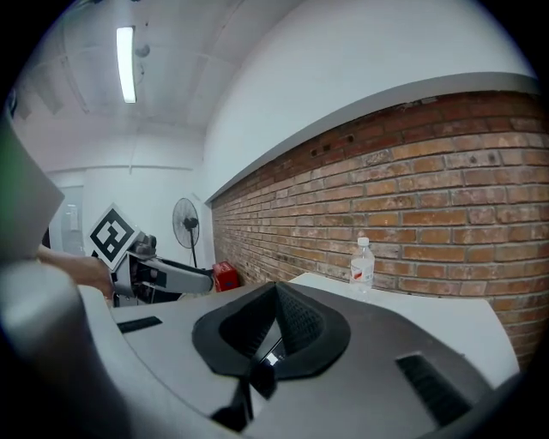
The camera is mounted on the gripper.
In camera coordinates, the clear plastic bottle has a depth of 32.0cm.
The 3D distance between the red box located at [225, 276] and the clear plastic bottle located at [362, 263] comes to 129.3cm.
